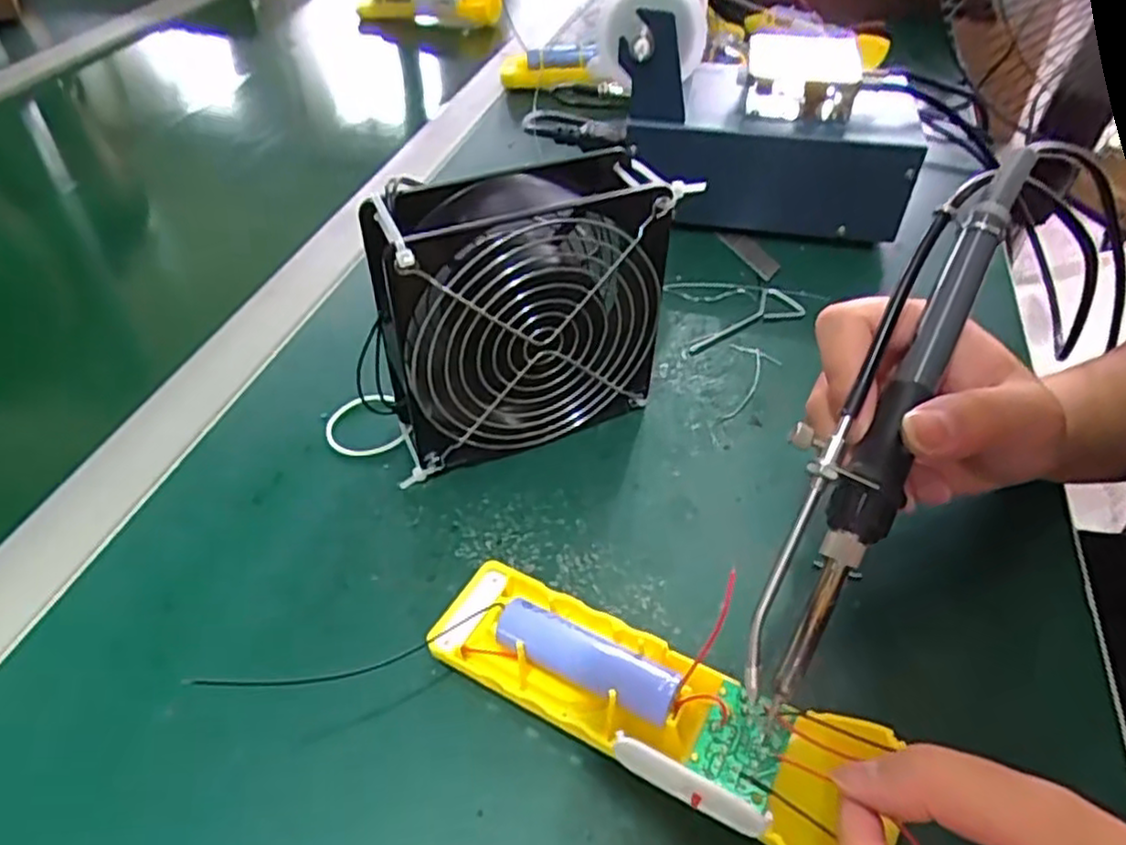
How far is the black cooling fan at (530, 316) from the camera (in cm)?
32.3
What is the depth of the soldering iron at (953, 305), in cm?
23.7
